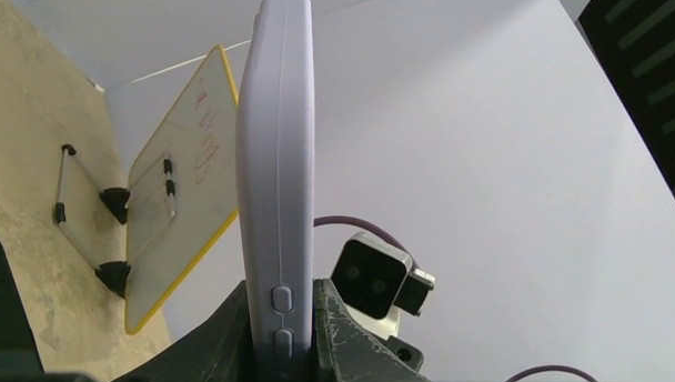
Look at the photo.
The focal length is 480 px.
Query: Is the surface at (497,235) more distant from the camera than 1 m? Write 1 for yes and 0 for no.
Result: 0
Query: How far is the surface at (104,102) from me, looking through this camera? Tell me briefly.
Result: Looks like 0.885 m.
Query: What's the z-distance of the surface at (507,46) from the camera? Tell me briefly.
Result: About 0.950 m from the camera.
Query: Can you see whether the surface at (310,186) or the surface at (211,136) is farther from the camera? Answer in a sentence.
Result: The farther one is the surface at (211,136).
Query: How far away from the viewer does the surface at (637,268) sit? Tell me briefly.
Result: Close to 0.851 m.
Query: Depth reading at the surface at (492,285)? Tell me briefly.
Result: Maybe 0.839 m.
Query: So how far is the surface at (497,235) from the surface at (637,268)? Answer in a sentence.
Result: They're about 0.247 m apart.
